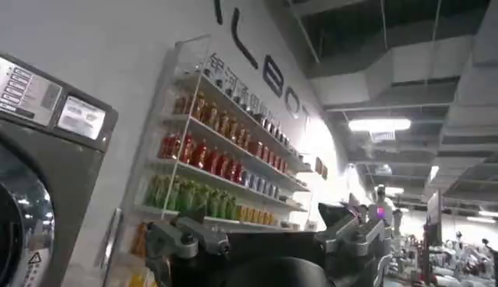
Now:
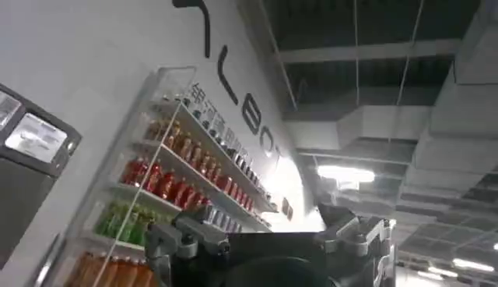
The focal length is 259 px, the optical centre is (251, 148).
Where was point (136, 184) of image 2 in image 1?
[173, 157]
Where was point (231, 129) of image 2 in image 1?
[255, 95]
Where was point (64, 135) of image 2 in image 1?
[103, 112]
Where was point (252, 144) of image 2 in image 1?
[278, 107]
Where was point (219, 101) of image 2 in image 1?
[238, 68]
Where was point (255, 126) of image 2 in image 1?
[279, 88]
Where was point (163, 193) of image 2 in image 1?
[199, 163]
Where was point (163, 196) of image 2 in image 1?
[200, 165]
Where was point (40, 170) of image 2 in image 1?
[89, 146]
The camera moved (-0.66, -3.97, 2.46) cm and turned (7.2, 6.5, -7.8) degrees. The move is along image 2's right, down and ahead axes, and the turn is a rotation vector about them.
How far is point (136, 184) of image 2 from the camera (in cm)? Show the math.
In image 1: (173, 157)
Lens distortion: small
With the camera's turn undone = (173, 157) rotated by (-7.2, -6.5, 7.8) degrees = (136, 178)
Shift in y = 178 − 184 = -6 px, too small to triangulate
Depth ≈ 162.5 cm
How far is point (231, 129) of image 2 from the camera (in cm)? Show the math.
In image 1: (255, 95)
Lens distortion: small
With the camera's turn undone = (255, 95) rotated by (-7.2, -6.5, 7.8) degrees = (231, 127)
Shift in y = 127 − 129 = -2 px, too small to triangulate
Depth ≈ 331.4 cm
